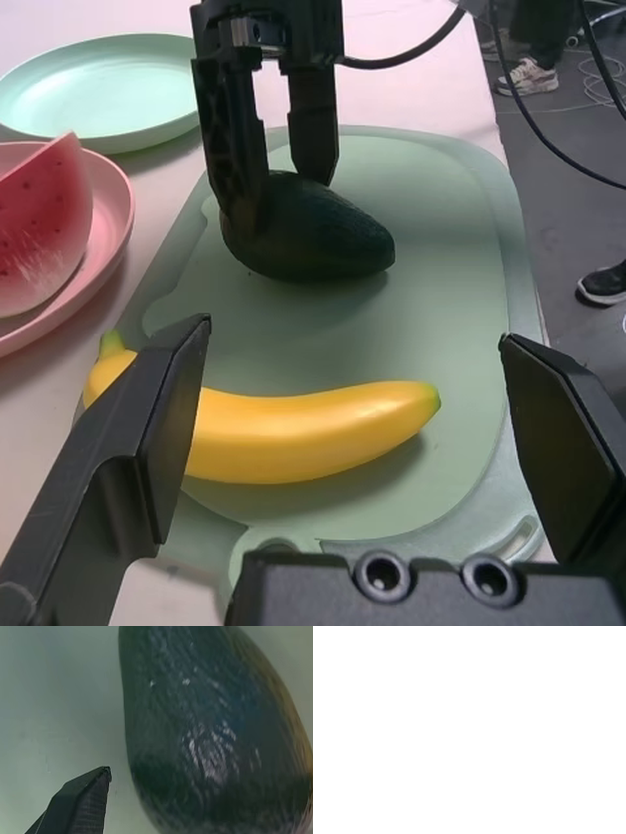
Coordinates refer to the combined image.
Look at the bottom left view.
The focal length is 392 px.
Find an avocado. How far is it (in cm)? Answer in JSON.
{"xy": [217, 727], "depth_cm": 10.8}
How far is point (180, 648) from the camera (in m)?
0.111
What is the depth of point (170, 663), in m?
0.112
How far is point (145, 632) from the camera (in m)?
0.115
